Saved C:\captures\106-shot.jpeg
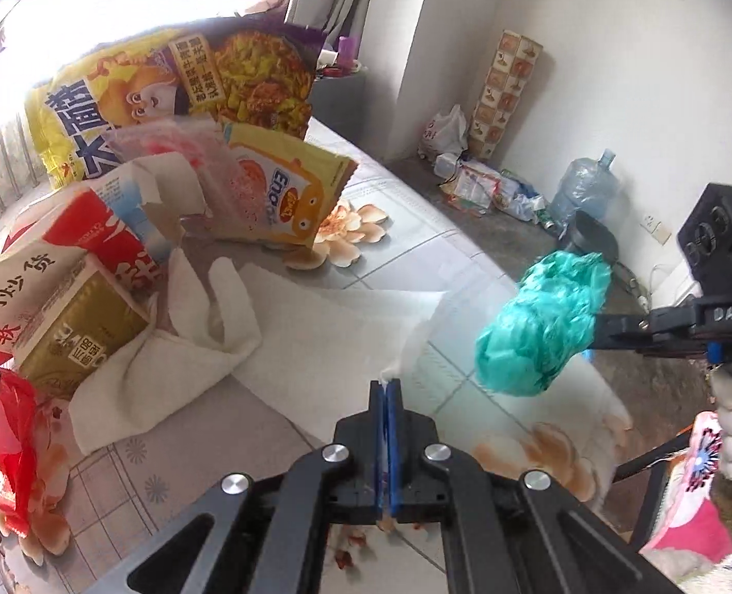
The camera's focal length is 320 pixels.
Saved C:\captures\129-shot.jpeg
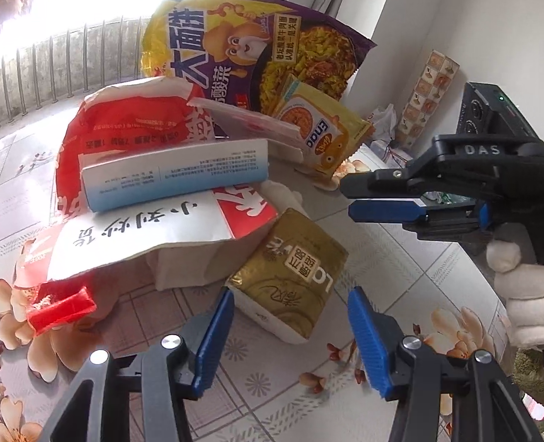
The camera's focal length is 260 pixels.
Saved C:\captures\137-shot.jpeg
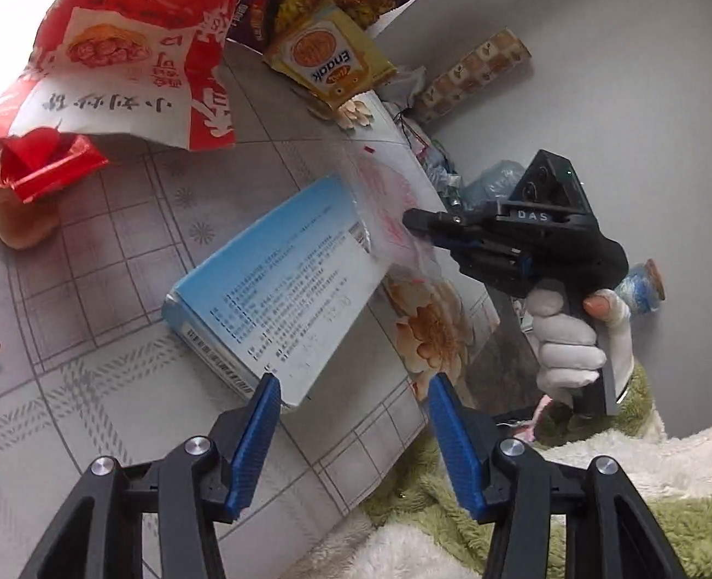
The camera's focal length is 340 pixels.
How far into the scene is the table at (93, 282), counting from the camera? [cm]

12.0 cm

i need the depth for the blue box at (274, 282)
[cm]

15.1 cm

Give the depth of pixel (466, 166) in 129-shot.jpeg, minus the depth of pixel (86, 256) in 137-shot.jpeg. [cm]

-2.7 cm

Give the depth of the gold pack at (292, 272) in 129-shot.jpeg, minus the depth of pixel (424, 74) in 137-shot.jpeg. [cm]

-122.0 cm

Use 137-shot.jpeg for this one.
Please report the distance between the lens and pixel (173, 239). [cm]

15.5 cm

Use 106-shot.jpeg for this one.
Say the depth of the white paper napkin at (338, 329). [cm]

18.3 cm

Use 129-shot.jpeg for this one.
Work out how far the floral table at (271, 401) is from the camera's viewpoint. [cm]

11.7 cm

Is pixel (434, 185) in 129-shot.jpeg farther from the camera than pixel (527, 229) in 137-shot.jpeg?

no

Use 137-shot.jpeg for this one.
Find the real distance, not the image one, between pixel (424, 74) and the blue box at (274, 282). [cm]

163.4 cm

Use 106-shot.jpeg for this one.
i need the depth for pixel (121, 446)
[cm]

11.5 cm

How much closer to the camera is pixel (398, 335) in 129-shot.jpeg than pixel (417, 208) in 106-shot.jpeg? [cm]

20.9 cm

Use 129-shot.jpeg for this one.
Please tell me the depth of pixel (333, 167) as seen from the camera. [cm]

26.7 cm

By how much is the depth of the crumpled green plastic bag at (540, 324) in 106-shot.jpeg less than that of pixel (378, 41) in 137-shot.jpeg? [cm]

100.9 cm

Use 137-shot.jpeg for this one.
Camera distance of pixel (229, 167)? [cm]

19.7 cm

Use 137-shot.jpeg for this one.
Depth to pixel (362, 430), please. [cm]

18.2 cm

